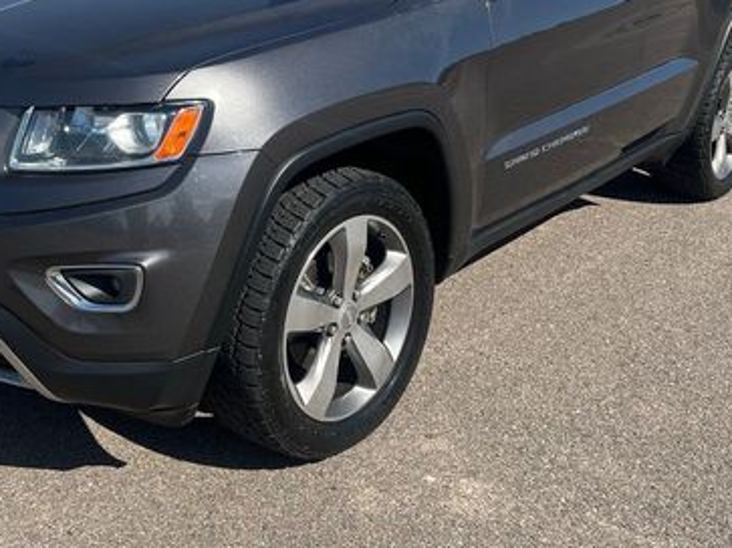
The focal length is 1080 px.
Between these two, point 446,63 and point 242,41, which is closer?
point 242,41

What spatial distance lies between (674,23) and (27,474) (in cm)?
325

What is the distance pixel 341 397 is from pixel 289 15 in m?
1.13

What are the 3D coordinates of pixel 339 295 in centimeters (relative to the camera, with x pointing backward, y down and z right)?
(-304, 6, -7)

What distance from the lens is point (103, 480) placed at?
3.03 m

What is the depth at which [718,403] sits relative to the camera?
3.61m

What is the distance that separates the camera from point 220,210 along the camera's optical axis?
8.25ft

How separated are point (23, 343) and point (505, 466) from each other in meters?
1.44

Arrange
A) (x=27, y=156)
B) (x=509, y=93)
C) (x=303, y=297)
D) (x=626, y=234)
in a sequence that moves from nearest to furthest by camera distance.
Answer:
(x=27, y=156) → (x=303, y=297) → (x=509, y=93) → (x=626, y=234)

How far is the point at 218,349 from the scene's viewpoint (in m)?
2.68

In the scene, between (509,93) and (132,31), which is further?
(509,93)

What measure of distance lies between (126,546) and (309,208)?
0.99 meters

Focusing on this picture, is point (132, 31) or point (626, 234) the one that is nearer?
point (132, 31)

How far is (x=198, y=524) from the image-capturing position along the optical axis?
2.85 meters

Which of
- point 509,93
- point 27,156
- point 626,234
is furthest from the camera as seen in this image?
point 626,234

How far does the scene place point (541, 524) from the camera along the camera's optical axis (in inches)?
115

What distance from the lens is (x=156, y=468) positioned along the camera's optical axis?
3099 mm

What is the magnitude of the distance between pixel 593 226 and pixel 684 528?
2558mm

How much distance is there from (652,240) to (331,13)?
271 centimetres

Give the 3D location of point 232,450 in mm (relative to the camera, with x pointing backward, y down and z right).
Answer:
(-3206, 524, -396)

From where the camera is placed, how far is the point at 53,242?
2431mm

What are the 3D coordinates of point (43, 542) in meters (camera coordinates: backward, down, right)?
(-2.74, 0.69, -0.83)

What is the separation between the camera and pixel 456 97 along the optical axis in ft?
10.6
